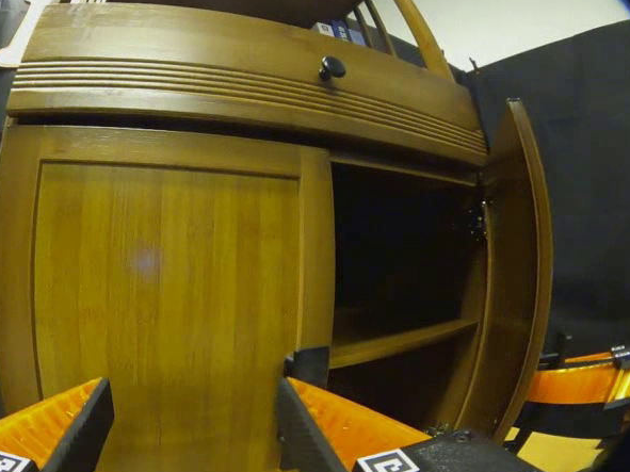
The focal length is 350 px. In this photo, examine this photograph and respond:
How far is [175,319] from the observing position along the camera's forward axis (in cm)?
21.5

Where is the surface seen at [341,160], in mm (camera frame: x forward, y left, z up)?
(309, -27, 77)

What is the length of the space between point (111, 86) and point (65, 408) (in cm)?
23.9

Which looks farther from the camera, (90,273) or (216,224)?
(216,224)

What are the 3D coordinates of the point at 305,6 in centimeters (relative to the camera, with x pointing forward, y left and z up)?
(60.7, -3.3, 57.0)

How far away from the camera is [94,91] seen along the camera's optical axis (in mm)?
188

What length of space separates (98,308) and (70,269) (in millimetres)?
36

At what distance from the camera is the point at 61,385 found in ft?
0.540

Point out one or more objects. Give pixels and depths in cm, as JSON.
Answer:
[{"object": "black handle", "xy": [306, 364], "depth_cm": 25.5}, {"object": "shelf", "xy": [401, 337], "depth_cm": 38.2}, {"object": "wooden shoe cabinet", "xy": [240, 85], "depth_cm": 24.9}, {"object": "drawer knob", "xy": [330, 67], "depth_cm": 27.8}]

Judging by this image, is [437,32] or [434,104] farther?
[437,32]

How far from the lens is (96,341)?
183mm

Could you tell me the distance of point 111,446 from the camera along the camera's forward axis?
0.585 ft

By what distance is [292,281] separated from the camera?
10.46 inches

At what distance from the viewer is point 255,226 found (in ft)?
0.828

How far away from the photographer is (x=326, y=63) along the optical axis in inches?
10.89

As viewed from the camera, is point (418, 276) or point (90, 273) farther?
point (418, 276)

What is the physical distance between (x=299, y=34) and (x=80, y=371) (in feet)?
1.280

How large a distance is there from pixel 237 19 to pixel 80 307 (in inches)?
12.52
